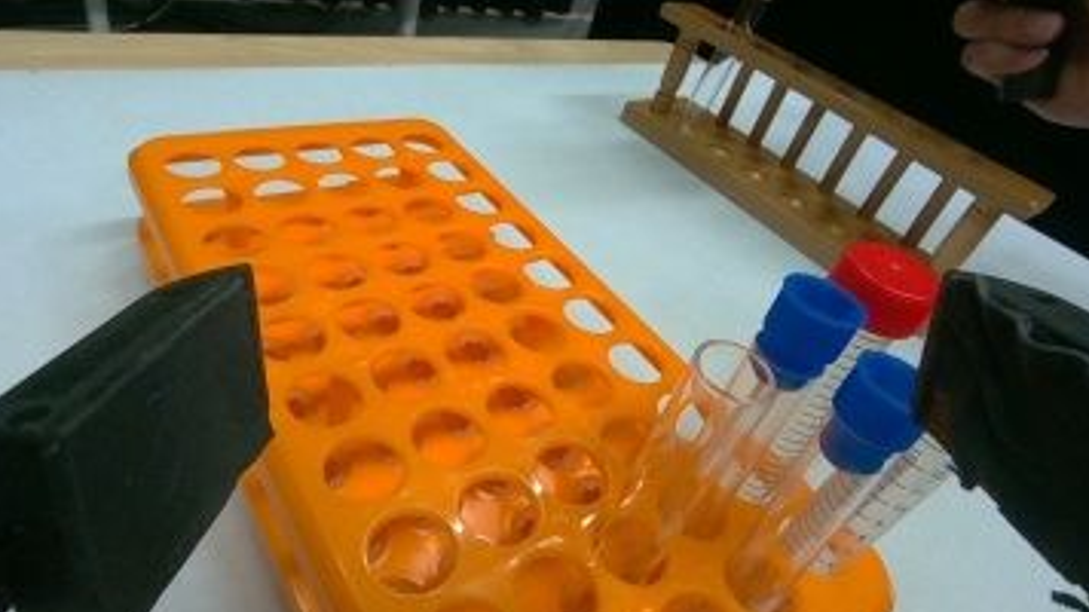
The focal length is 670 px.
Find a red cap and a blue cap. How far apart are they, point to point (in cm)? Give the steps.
Red cap: pixel (879, 273), depth ~ 13.4 cm
Blue cap: pixel (815, 316), depth ~ 12.0 cm
Gap across the image ~ 2.1 cm
Depth gap = 13.4 - 12.0 = 1.4 cm
Distance = sqrt(gap across the image**2 + depth gap**2) = sqrt(2.1**2 + 1.4**2) = 2.5 cm
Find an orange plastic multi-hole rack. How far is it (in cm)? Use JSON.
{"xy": [469, 371], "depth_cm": 18.2}
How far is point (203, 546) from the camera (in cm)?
17.6
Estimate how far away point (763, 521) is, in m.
0.15
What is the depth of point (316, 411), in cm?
16.9
